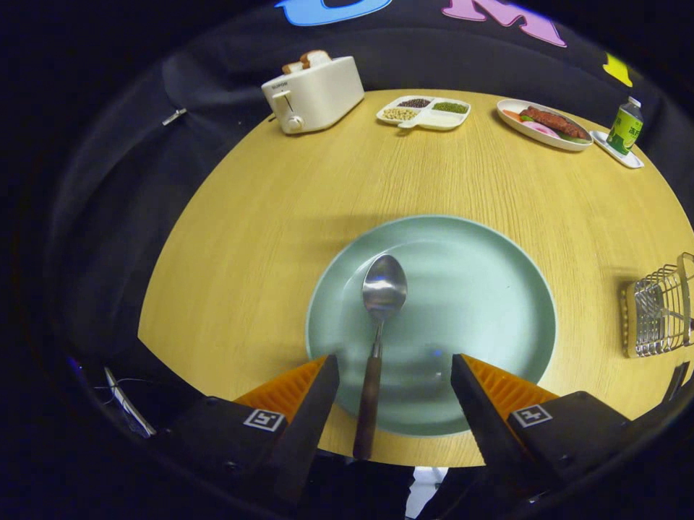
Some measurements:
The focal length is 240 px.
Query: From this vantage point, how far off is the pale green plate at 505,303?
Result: 16.2 centimetres
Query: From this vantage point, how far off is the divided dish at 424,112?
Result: 33.0 centimetres
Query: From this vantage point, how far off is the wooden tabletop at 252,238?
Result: 29.1 centimetres
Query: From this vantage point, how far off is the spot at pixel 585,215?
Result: 17.3 centimetres
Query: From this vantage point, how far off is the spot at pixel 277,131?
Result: 47.4 centimetres
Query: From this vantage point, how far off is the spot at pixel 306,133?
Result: 41.3 centimetres
